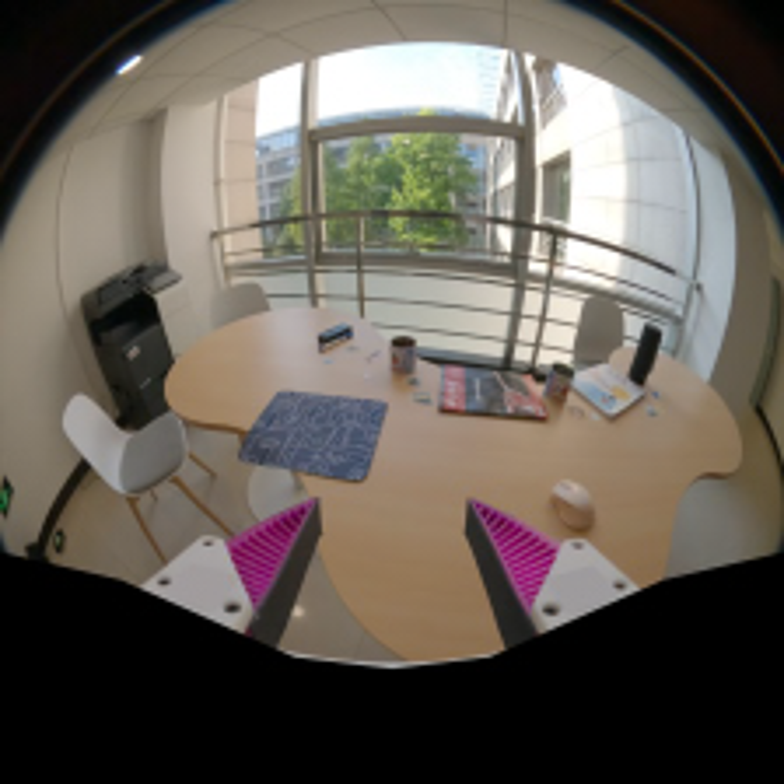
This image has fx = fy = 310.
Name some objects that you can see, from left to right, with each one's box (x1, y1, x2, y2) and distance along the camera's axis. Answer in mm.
white chair: [214, 284, 270, 329]; 1596 mm
dark blue patterned placemat: [238, 392, 388, 480]; 650 mm
mug: [392, 336, 416, 374]; 825 mm
magazine: [438, 364, 546, 420]; 780 mm
mug: [546, 364, 574, 402]; 712 mm
beige computer mouse: [553, 480, 595, 532]; 448 mm
white chair: [574, 294, 623, 371]; 1422 mm
magazine: [574, 364, 644, 416]; 777 mm
black cylindrical object: [630, 326, 662, 385]; 758 mm

